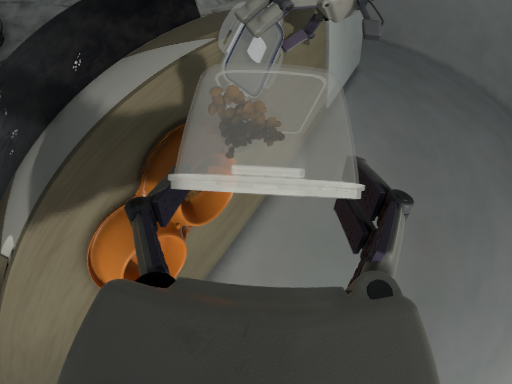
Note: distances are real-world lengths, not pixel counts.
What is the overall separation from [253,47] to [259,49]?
0.59 inches

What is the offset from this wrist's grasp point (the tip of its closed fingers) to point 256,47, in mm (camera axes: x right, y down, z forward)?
(-6, -200, 97)

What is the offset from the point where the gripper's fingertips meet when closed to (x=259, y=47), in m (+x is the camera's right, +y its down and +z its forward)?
(-0.002, -0.204, 0.101)

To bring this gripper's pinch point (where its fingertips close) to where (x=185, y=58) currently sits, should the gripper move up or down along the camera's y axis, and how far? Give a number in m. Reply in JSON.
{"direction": "up", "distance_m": 0.134}

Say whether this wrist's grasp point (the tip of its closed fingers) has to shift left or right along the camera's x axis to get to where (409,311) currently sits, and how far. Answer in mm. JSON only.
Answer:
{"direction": "right", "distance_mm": 28}

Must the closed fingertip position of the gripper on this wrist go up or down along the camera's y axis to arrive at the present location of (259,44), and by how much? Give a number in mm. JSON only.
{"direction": "up", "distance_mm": 208}

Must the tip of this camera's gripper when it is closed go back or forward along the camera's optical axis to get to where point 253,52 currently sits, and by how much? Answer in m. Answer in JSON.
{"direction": "forward", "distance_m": 0.098}

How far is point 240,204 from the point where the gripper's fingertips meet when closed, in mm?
282

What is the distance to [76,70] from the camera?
0.278 metres

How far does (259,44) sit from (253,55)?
2.2 cm

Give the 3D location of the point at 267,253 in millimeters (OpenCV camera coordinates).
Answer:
(27, 144, 443)

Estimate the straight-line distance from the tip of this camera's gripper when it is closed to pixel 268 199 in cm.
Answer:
38.8

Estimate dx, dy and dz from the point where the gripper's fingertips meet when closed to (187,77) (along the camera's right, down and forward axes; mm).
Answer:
(-80, -117, 47)

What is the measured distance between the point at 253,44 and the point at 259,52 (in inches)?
0.78

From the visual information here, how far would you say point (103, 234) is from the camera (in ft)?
0.523

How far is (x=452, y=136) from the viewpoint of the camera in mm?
511

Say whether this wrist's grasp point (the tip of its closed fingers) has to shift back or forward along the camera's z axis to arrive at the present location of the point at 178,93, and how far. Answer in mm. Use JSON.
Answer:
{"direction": "forward", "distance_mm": 49}

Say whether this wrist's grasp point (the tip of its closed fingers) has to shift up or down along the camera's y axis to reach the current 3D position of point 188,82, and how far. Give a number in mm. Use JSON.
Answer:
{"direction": "up", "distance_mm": 113}

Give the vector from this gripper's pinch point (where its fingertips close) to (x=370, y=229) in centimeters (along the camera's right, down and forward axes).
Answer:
(5.9, 2.8, -3.2)

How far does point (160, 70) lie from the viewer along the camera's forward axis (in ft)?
0.523
